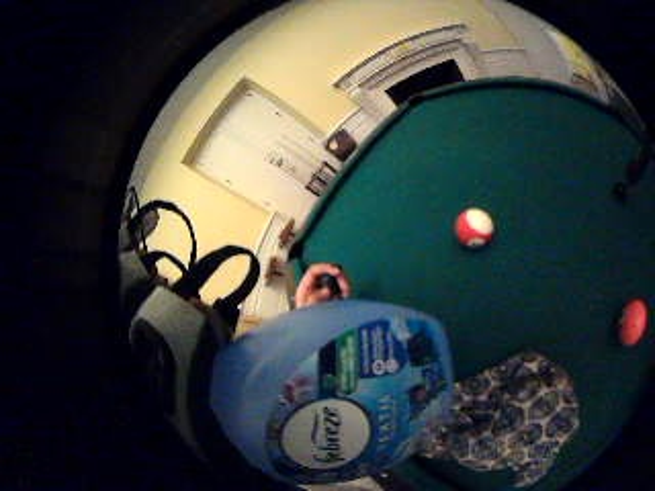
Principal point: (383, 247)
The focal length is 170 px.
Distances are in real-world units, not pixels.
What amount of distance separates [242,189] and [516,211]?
8.719ft

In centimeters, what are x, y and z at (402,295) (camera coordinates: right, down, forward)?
(3.3, 8.9, 30.1)

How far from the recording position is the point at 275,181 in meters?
1.86

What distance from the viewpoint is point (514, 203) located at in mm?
230

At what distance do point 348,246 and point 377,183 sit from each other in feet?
0.81

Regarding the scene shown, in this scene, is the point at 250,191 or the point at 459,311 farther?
the point at 250,191

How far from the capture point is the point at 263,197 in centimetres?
182.0

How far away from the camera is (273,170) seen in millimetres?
1792

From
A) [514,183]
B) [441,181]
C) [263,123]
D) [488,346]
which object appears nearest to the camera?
[488,346]

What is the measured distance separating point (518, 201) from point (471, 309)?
20.5 cm

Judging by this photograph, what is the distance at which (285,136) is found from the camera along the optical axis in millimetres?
1687

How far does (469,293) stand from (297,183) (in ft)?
8.06

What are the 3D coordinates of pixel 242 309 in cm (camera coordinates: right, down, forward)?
(-162.3, 71.3, 136.5)

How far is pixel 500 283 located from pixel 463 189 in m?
0.21

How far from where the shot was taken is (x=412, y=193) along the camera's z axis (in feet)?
1.36

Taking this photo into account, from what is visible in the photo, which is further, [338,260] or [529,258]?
[338,260]

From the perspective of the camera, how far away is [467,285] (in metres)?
0.23

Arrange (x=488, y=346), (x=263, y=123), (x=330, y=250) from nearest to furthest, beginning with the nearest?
1. (x=488, y=346)
2. (x=330, y=250)
3. (x=263, y=123)

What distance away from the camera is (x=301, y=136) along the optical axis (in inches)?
70.87

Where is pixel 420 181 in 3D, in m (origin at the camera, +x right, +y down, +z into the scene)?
(0.097, -0.178, 0.419)

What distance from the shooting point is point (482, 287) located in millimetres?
218

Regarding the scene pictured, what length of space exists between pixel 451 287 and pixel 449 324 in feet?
0.19

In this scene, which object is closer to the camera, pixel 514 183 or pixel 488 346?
pixel 488 346
